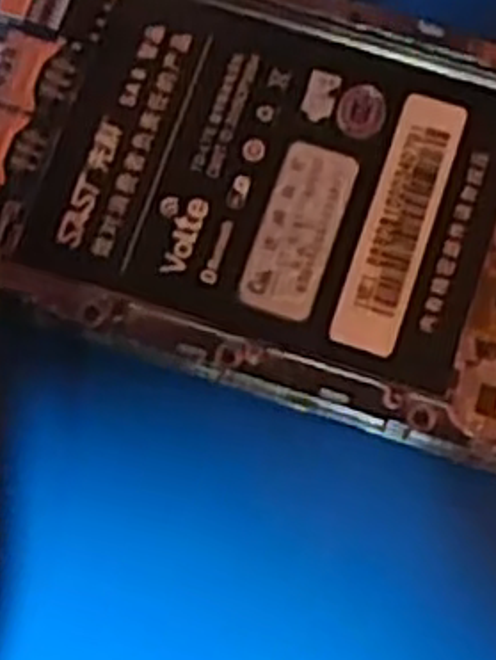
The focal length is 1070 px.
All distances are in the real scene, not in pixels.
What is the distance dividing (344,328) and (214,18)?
5.9 centimetres

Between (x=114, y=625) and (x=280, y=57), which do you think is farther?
(x=280, y=57)

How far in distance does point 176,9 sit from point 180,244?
1.67 inches

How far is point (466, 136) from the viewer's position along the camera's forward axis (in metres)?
0.18

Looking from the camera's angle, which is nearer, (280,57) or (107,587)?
(107,587)

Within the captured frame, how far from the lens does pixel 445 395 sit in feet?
0.56

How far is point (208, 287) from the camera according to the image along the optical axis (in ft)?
0.58

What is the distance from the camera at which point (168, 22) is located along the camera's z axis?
19.0 cm

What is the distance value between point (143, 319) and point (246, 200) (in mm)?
27

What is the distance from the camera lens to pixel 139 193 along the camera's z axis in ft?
0.59

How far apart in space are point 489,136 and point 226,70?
46 millimetres

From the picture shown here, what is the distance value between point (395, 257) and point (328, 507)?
0.139 feet

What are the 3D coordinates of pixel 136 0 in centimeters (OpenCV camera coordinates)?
(-1.9, -5.6, 19.1)

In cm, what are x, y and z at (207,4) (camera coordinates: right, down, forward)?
(-0.7, -5.5, 19.0)

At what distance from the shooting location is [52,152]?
0.18 m

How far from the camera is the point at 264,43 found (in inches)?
7.48

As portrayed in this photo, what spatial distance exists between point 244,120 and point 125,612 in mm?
84

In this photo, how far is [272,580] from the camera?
0.556 feet

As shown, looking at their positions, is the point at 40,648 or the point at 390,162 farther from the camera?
the point at 390,162

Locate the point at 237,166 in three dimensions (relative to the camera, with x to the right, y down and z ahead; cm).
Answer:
(-0.2, -2.7, 18.2)

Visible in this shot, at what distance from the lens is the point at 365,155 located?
18.4 cm
